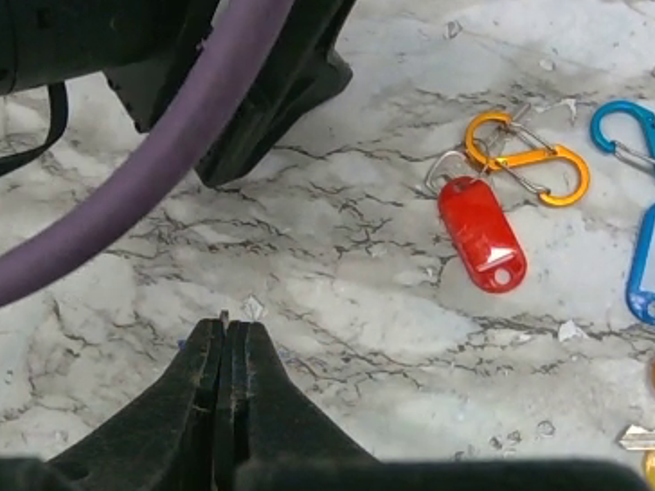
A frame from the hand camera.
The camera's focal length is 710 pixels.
End to end, the red tag near [479, 229] spans about 4.9 centimeters.
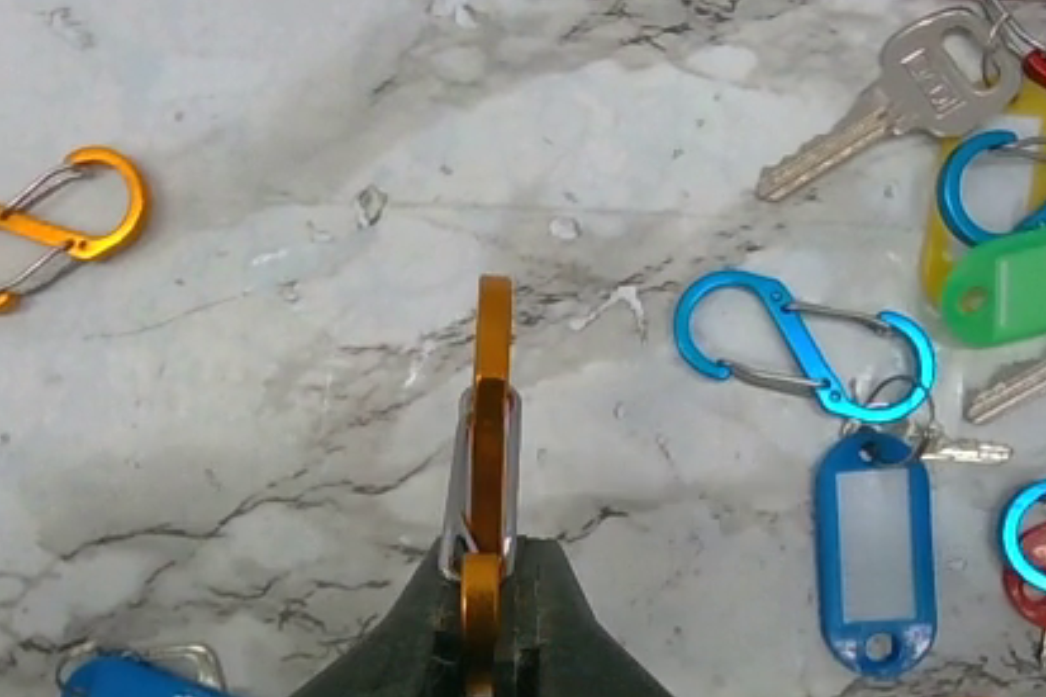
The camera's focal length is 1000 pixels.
End to end, the blue key tag near [872, 490] spans about 4.9 centimeters.
